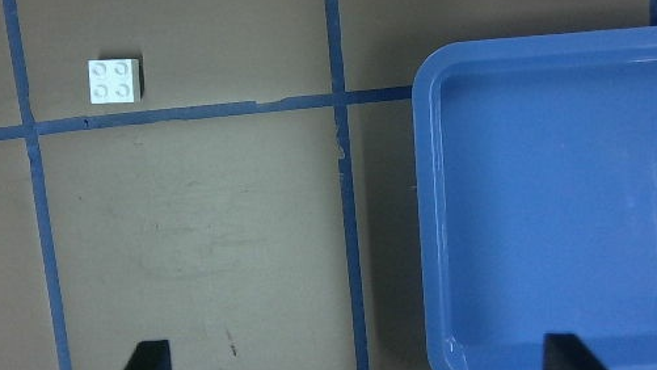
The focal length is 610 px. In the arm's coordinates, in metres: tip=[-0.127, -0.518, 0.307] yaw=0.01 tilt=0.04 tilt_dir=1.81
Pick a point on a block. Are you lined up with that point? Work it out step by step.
Block: at (113, 78)
Spot straight below the gripper: (328, 175)
Offset right in the image ≈ -0.157 m
Offset up in the image ≈ 0.080 m
Image right, in the arm's axes = (cos(yaw), sin(yaw)) = (cos(0.01), sin(0.01)) = (1.000, 0.010)
Image up, in the arm's axes = (-sin(yaw), cos(yaw)) = (-0.010, 1.000)
Move = offset right · image right + offset up · image up = -0.157 · (1.000, 0.010) + 0.080 · (-0.010, 1.000) = (-0.158, 0.078) m
New position = tip + move = (-0.127, -0.518) + (-0.158, 0.078) = (-0.285, -0.440) m
Distance to move = √((-0.158)² + 0.078²) = 0.176 m
Lined up (within 0.02 m)? 0.176 ≥ 0.02, so no
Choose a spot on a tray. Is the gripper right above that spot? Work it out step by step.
Tray: at (568, 148)
Spot straight below the gripper: (328, 175)
Offset right in the image ≈ 0.183 m
Offset up in the image ≈ 0.017 m
Image right, in the arm's axes = (cos(yaw), sin(yaw)) = (cos(0.01), sin(0.01)) = (1.000, 0.010)
Image up, in the arm's axes = (-sin(yaw), cos(yaw)) = (-0.010, 1.000)
Move = offset right · image right + offset up · image up = 0.183 · (1.000, 0.010) + 0.017 · (-0.010, 1.000) = (0.183, 0.019) m
New position = tip + move = (-0.127, -0.518) + (0.183, 0.019) = (0.056, -0.499) m
Distance to move = √(0.183² + 0.019²) = 0.184 m
Lined up (within 0.02 m)? 0.184 ≥ 0.02, so no
